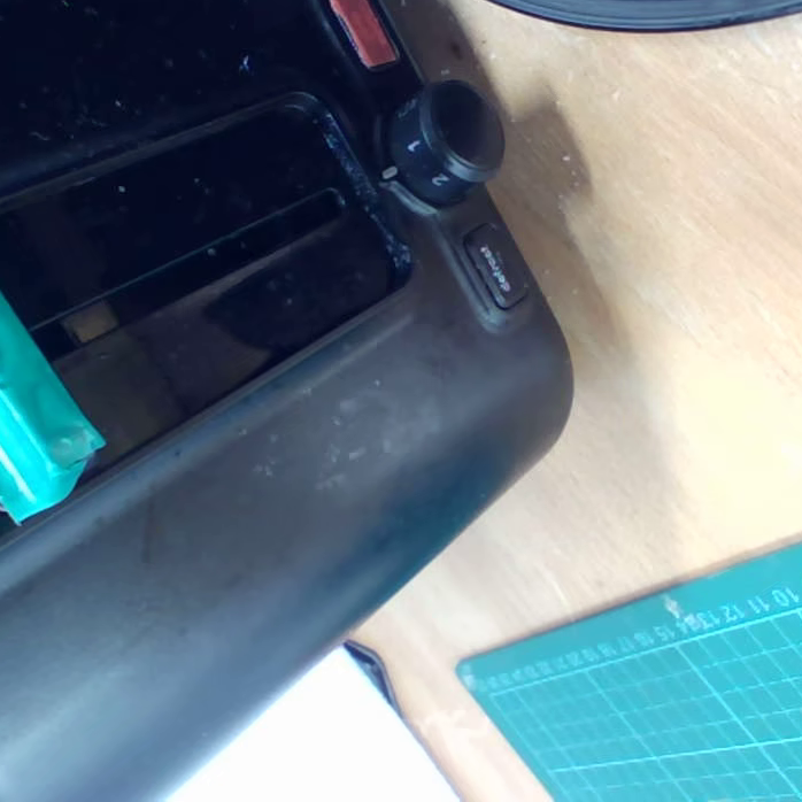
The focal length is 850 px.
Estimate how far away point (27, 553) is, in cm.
16.9
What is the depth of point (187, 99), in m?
0.218
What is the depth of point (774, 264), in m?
0.258
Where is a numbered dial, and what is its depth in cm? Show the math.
Location: (447, 139)
Edge pixels: (409, 101), (480, 183)
Size in the image = √((480 − 409)² + (183 − 101)²) = 108 px
True size ≈ 3.1 cm
Distance = focal length × true size / size in the image = 850 × 3.1 / 108 = 24.4 cm
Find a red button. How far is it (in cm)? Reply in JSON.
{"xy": [355, 28], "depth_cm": 25.4}
